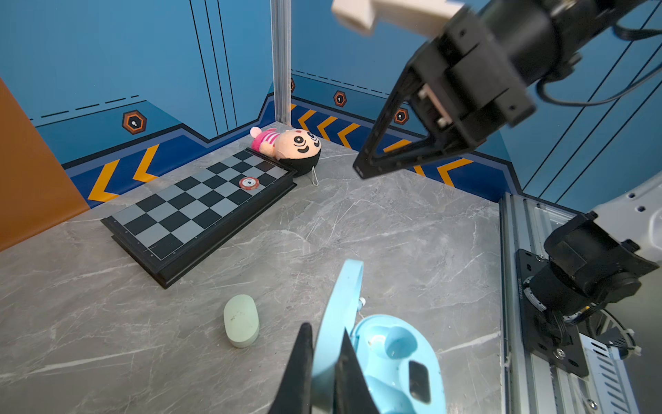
1. I'm curious, is the closed mint green case at 240,320 narrower than 20 mm?
no
2. Looking at the closed mint green case at 240,320, would the red chip have to come closer to the camera or go farther from it to end up there?
closer
3. To be placed on the closed mint green case at 240,320, does the red chip have to go down or up in the frame?
down
